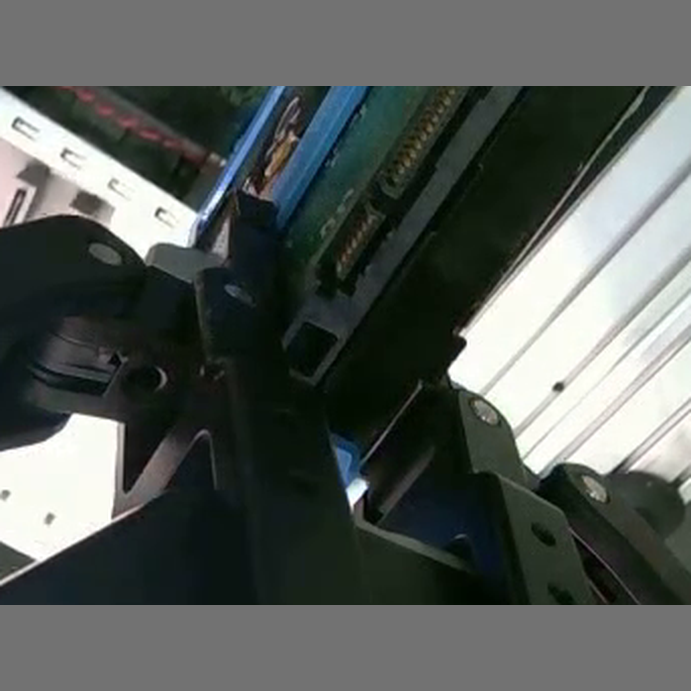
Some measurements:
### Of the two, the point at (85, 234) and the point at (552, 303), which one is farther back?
Of the point at (85, 234) and the point at (552, 303), the one with the larger depth is the point at (552, 303).

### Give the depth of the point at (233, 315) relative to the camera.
Relative to the camera, the point at (233, 315) sits at a depth of 0.109 meters.

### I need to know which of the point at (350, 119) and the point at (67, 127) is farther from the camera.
Between the point at (350, 119) and the point at (67, 127), the one lying at greater depth is the point at (67, 127).

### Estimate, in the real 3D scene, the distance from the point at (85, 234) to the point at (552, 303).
A straight line from the point at (85, 234) to the point at (552, 303) would be 0.459 meters long.

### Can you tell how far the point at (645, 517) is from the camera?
In camera coordinates, the point at (645, 517) has a depth of 0.596 meters.

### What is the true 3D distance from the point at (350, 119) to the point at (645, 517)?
A straight line from the point at (350, 119) to the point at (645, 517) would be 0.525 meters long.

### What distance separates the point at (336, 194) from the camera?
The point at (336, 194) is at a depth of 0.135 meters.

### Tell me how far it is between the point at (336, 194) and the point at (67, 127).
The distance separating the point at (336, 194) and the point at (67, 127) is roughly 0.221 meters.

